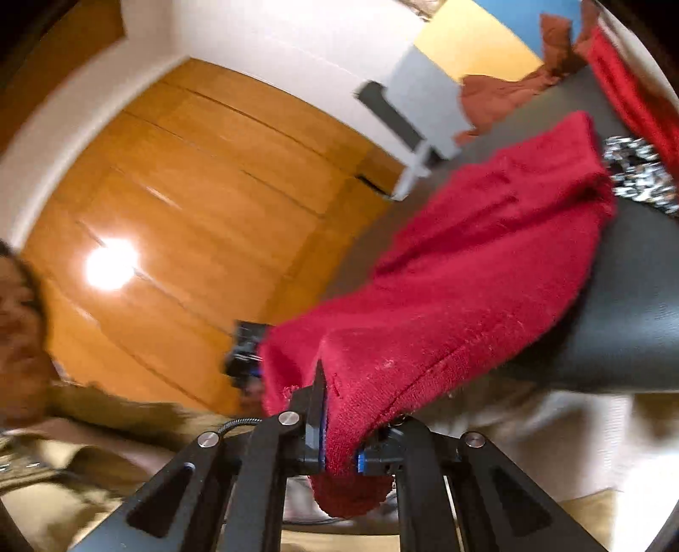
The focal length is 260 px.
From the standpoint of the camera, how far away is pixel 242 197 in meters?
1.263

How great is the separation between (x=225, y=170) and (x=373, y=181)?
90.6 cm

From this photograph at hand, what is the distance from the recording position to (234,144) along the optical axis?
50.22 inches

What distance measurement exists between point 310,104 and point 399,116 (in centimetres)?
73.5

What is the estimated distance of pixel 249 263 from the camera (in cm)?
124.3

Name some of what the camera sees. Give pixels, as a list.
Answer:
- dark table (637,297)

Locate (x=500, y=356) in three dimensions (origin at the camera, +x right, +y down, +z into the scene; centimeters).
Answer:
(7.2, 2.6, 9.8)

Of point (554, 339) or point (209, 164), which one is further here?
point (209, 164)

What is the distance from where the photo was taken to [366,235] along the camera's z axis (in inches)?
40.85

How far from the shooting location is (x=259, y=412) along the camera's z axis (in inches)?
15.39

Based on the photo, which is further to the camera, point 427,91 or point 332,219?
point 332,219

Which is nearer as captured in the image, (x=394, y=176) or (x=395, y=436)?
(x=395, y=436)

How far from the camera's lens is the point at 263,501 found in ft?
0.143

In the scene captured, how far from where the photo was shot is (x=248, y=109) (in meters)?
1.323

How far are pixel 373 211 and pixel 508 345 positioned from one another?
150.6 cm

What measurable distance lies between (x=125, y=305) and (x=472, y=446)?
1.477 metres

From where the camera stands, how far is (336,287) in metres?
1.004

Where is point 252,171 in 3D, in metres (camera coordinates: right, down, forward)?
(-0.485, -0.714, 1.293)
